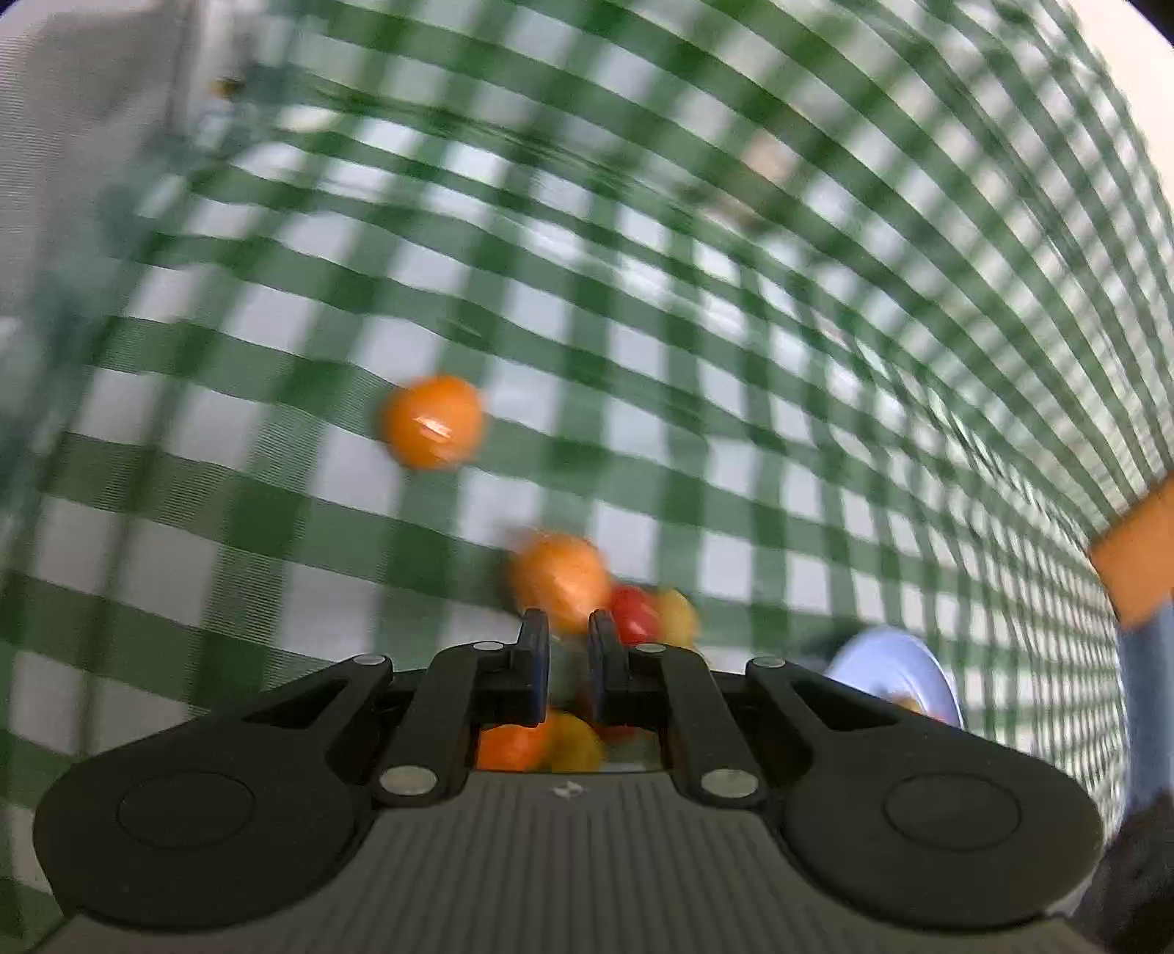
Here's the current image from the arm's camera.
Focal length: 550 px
> Where the small yellow fruit at (679, 617) currently is, that's where the dark red tomato at (633, 610) should go; what's the move in the camera's left/right, up/down and forward/back directions? (in millimetres) Positive means right and down and forward.
22, 7, 17
> Depth check: is the light blue plate at (886, 664) closer to or farther from the camera than the orange at (434, 422) is? Answer closer or farther.
farther
> which way does the small yellow fruit at (679, 617) move in the image to get to the orange at (434, 422), up or down?
up
> Quick one: in the image, is the light blue plate at (886, 664) down or up from the orange at (434, 422)?
down
> In the wrist camera image, does the orange at (434, 422) need to be moved right or left to be at the dark red tomato at (633, 610)?
right
